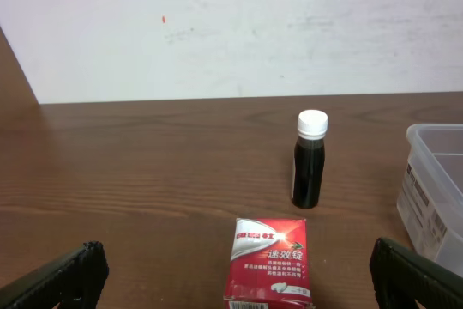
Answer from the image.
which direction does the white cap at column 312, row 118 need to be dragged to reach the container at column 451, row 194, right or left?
right
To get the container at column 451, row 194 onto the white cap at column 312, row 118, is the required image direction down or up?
up
